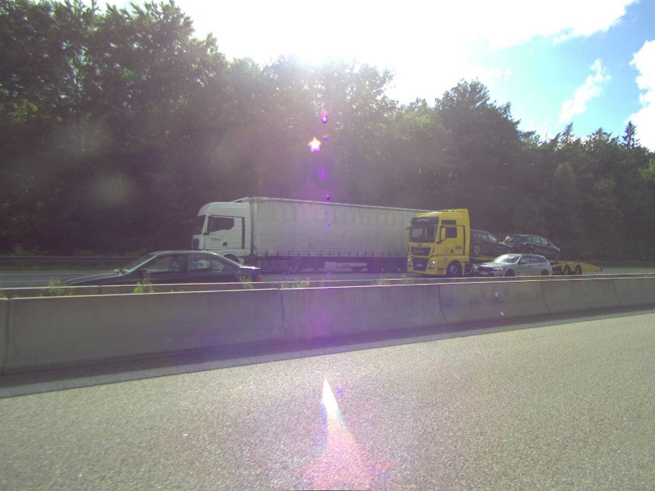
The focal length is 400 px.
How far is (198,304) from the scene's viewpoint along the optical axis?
229 inches

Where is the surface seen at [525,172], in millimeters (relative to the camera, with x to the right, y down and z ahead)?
(29087, -10321, 59090)

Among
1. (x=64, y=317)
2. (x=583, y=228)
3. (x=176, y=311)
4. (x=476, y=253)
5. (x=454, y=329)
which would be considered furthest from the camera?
(x=583, y=228)

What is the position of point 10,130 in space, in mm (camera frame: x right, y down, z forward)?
(-21625, -7535, 27600)

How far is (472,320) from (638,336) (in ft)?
9.26

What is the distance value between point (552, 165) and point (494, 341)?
238 ft

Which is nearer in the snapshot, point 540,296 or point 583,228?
point 540,296

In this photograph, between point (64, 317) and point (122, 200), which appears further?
point (122, 200)

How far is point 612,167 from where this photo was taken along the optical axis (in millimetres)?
71724

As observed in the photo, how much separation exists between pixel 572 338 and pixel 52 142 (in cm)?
3254

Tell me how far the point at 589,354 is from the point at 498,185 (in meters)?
64.4

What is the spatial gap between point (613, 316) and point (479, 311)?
137 inches

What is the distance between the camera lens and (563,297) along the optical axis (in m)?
10.5

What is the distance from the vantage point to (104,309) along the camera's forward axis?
5.24 meters

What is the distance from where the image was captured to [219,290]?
6.02 metres

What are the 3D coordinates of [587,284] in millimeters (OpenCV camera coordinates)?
(7189, 1044, 11126)

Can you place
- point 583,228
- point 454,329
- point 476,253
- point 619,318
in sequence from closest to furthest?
point 454,329
point 619,318
point 476,253
point 583,228

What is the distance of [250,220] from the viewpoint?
21.3 meters

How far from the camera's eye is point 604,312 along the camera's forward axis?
9.95m

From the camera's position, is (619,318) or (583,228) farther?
(583,228)

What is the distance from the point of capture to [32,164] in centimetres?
3437

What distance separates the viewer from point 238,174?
37017mm

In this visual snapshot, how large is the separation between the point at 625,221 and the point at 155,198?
7737cm
